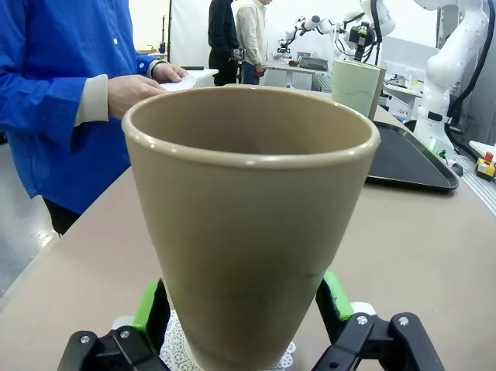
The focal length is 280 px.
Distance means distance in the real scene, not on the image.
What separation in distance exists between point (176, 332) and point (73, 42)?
18.48 inches

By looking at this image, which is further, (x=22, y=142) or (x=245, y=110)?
(x=22, y=142)

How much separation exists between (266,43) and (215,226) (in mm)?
2688

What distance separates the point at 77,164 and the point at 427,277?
21.56 inches

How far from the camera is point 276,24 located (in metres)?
2.410

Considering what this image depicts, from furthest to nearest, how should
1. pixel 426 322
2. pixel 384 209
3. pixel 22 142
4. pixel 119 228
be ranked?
1. pixel 22 142
2. pixel 384 209
3. pixel 119 228
4. pixel 426 322

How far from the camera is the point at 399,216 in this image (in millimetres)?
323

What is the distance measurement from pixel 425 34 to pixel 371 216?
3.592 m

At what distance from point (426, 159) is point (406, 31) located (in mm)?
3184

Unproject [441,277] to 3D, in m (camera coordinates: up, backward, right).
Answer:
(-0.090, -0.230, 0.198)

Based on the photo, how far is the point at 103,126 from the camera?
1.501 feet

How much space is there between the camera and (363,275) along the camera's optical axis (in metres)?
0.237

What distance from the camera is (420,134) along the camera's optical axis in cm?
85.3

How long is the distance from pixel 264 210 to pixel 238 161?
0.52 inches

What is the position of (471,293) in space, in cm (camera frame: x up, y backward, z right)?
(-10.7, -20.7, 22.9)

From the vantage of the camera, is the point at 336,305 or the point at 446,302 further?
the point at 446,302

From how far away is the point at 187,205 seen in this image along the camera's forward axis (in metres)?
0.064

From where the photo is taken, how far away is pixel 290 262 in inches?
2.99

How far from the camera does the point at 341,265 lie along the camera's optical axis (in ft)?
0.812

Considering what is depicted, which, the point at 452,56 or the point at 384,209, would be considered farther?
the point at 452,56

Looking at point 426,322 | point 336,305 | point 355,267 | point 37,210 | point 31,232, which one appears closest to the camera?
point 336,305

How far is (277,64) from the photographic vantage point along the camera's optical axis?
216.9cm

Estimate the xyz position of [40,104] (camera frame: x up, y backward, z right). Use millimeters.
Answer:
(134, -338, -323)
